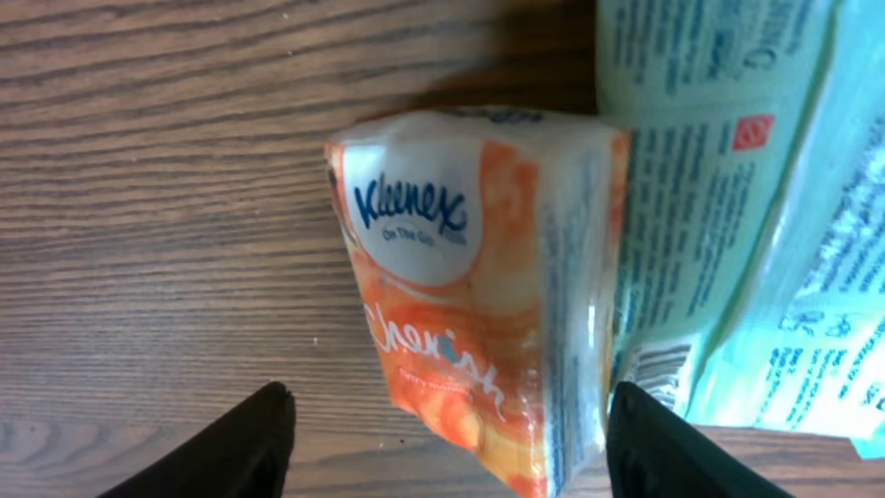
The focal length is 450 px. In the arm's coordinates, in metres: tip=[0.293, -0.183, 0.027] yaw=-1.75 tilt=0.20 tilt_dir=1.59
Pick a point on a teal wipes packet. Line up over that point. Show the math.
Teal wipes packet: pixel (748, 208)
Spot straight below the gripper: (445, 388)
Gap right in the picture ≈ 0.049 m
Gap up in the picture ≈ 0.047 m
Picture right, in the arm's axes = (cos(yaw), sin(yaw)) = (cos(-1.75), sin(-1.75)) = (-0.178, -0.984)
Picture up, in the arm's axes = (-sin(yaw), cos(yaw)) = (0.984, -0.178)
Move = gap right * picture right + gap up * picture up = 0.049 * (-0.178, -0.984) + 0.047 * (0.984, -0.178) = (0.038, -0.057) m
Goal = tip + move = (0.293, -0.183) + (0.038, -0.057) = (0.331, -0.240) m
Distance to move = sqrt(0.038^2 + (-0.057)^2) = 0.069 m
Lined up to begin with (within 0.02 m)? 0.069 >= 0.02, so no
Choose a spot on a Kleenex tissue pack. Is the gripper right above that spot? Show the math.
Kleenex tissue pack: pixel (470, 277)
Spot straight below the gripper: (445, 388)
Gap right in the picture ≈ 0.005 m
Gap up in the picture ≈ 0.031 m
Picture right, in the arm's axes = (cos(yaw), sin(yaw)) = (cos(-1.75), sin(-1.75)) = (-0.178, -0.984)
Picture up, in the arm's axes = (-sin(yaw), cos(yaw)) = (0.984, -0.178)
Move = gap right * picture right + gap up * picture up = 0.005 * (-0.178, -0.984) + 0.031 * (0.984, -0.178) = (0.030, -0.010) m
Goal = tip + move = (0.293, -0.183) + (0.030, -0.010) = (0.323, -0.193) m
Distance to move = sqrt(0.030^2 + (-0.010)^2) = 0.032 m
Lined up (within 0.02 m)? 0.032 >= 0.02, so no
